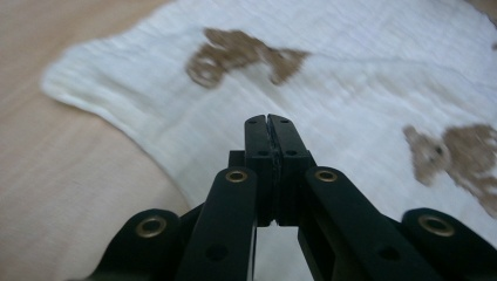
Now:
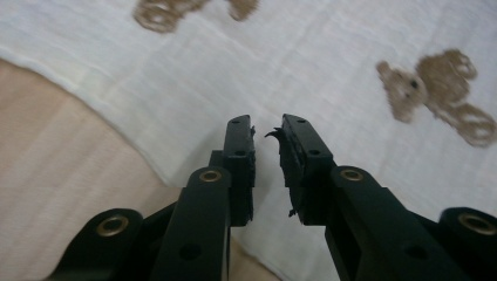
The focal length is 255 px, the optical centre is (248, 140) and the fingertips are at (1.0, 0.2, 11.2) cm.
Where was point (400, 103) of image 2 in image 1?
[423, 166]
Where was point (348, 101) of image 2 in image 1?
[372, 158]
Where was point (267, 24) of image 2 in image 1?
[302, 90]
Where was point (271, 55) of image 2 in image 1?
[302, 116]
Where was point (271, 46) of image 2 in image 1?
[303, 108]
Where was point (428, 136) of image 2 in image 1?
[447, 202]
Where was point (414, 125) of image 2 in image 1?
[433, 189]
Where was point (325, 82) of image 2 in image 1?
[351, 142]
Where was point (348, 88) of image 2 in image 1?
[373, 147]
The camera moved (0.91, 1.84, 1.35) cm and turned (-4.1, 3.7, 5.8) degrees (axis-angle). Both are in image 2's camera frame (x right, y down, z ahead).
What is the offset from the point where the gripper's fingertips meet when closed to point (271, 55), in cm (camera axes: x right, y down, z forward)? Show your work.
Same point in image 1: (302, 116)
Lens distortion: small
With the camera's turn undone = (302, 116) rotated by (4.1, -3.7, -5.8) degrees = (282, 93)
Shift in y = 93 - 55 = 38 px
Pixels from centre = 93 - 140 = -47 px
Depth = (focal length * move down - pixels from centre * move ahead) / shift = (255 * 1.84 - (-47) * 1.35) / 38 = (469.2 - (-63.45)) / 38 = 532.65 / 38 = 14.0 cm
Right of the camera = (x - centre x) * depth / focal length = (271 - 248) * 14.0 / 255 = 1.3 cm
Down from the camera = (y - centre y) * depth / focal length = (55 - 140) * 14.0 / 255 = -4.7 cm
From the fingertips = (right, down, depth) - fingertips = (1.3, -4.7, 14.0) - (1.0, 0.2, 11.2) = (0.3, -4.9, 2.8) cm
Between the fingers? no
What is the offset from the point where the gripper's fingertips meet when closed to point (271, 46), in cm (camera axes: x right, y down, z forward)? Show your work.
Same point in image 1: (303, 108)
Lens distortion: small
With the camera's turn undone = (303, 108) rotated by (4.1, -3.7, -5.8) degrees = (282, 85)
Shift in y = 85 - 46 = 39 px
Pixels from centre = 85 - 140 = -55 px
Depth = (focal length * move down - pixels from centre * move ahead) / shift = (255 * 1.84 - (-55) * 1.35) / 39 = (469.2 - (-74.25)) / 39 = 543.45 / 39 = 13.9 cm
Right of the camera = (x - centre x) * depth / focal length = (271 - 248) * 13.9 / 255 = 1.3 cm
Down from the camera = (y - centre y) * depth / focal length = (46 - 140) * 13.9 / 255 = -5.1 cm
From the fingertips = (right, down, depth) - fingertips = (1.3, -5.1, 13.9) - (1.0, 0.2, 11.2) = (0.3, -5.3, 2.7) cm
Between the fingers? no
